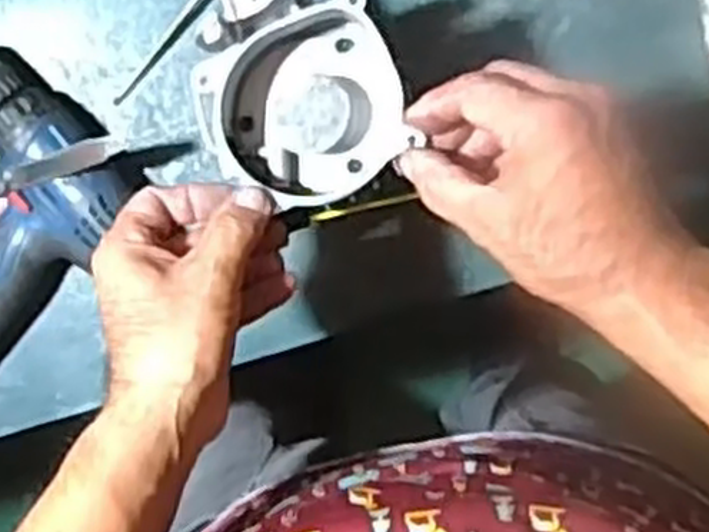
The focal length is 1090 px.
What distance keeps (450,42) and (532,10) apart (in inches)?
2.01

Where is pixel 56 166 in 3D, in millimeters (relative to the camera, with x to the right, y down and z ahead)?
(-193, -64, 679)

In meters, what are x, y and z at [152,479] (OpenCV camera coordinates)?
(-0.091, 0.095, 0.470)

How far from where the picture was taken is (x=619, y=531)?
393 mm

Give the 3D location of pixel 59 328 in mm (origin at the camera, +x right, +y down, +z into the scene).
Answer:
(-212, 44, 749)

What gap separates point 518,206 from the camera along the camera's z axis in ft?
1.616

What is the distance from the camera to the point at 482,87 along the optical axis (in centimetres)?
50.4

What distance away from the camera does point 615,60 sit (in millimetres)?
711

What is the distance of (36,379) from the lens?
2.452 feet

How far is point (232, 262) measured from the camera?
514 mm

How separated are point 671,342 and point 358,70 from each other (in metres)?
0.222

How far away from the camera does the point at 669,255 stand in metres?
0.477

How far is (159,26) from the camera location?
2.377ft

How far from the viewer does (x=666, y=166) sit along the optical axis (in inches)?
52.33
